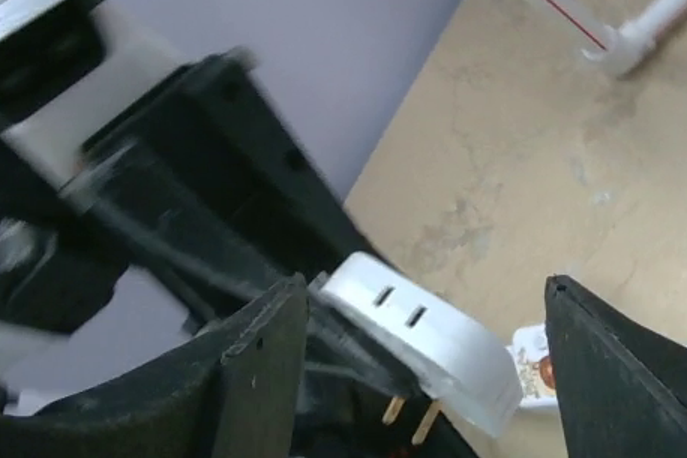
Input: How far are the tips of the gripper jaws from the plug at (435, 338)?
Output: 62 mm.
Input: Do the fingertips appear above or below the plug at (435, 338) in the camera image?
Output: Above.
